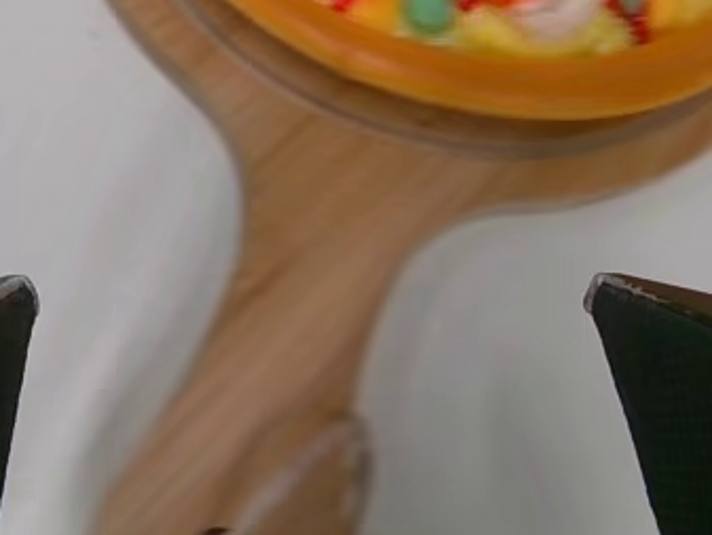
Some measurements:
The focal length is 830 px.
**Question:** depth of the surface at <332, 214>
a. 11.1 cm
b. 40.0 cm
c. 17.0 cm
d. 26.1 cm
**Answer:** c. 17.0 cm

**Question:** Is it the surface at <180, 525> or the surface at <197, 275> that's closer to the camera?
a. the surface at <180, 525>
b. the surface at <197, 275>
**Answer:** a. the surface at <180, 525>

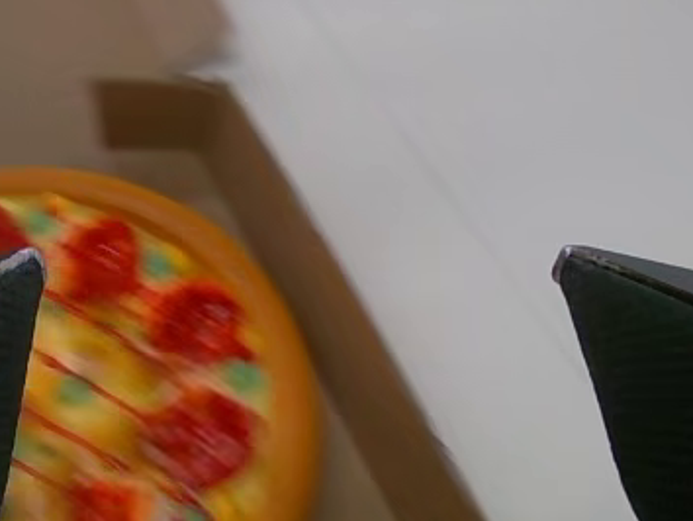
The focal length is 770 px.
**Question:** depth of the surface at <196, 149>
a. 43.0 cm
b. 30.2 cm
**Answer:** b. 30.2 cm

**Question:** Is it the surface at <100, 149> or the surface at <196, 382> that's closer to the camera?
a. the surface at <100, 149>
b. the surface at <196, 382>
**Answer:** b. the surface at <196, 382>

